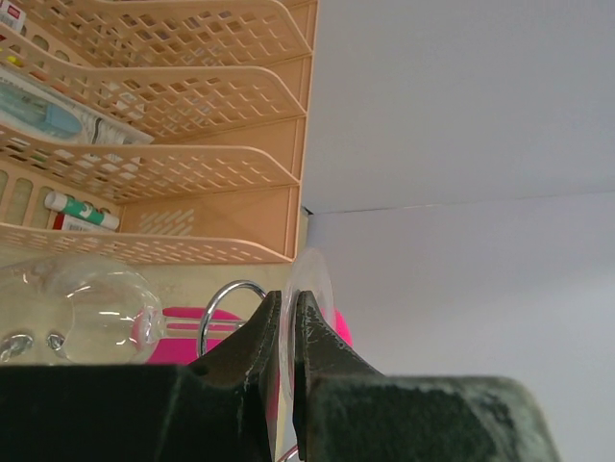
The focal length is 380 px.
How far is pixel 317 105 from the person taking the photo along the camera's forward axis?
63.5 centimetres

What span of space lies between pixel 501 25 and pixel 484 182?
1.349 ft

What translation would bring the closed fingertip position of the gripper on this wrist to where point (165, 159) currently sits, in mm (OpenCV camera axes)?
(-127, -94, 194)

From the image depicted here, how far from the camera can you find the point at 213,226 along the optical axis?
1.324ft

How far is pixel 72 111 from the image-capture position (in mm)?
385

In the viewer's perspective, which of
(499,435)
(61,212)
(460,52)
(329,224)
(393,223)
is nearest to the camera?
(499,435)

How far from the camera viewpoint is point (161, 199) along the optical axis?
1.464ft

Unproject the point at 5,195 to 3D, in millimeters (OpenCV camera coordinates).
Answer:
(-307, -38, 369)

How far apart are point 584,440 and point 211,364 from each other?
890 millimetres

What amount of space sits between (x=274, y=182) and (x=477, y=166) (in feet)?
1.805

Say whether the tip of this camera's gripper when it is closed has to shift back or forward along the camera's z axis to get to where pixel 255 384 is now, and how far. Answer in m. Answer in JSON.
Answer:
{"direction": "back", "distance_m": 0.087}

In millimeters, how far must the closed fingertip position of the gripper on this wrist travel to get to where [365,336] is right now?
804

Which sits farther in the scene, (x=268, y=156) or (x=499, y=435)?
(x=268, y=156)

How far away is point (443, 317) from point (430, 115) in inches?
18.26

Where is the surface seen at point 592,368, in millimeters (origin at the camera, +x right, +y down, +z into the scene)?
(548, 261, 723)

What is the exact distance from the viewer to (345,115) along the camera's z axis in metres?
0.657

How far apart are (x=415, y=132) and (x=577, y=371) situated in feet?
1.863

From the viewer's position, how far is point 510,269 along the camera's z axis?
0.834 meters

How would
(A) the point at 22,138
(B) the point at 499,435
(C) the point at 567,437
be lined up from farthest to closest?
(C) the point at 567,437 > (A) the point at 22,138 > (B) the point at 499,435

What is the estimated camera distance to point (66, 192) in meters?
0.424

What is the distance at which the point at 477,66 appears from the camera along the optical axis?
0.525m

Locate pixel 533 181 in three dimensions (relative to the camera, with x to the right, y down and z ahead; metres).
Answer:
(0.473, -0.113, 0.791)

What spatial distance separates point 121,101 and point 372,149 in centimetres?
47.8

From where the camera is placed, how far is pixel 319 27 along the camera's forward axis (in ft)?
1.609

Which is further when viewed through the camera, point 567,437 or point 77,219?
point 567,437

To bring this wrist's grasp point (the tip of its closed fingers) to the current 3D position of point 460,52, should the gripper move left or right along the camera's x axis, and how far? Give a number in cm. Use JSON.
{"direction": "right", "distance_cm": 21.1}

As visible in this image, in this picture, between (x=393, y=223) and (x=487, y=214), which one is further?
(x=393, y=223)
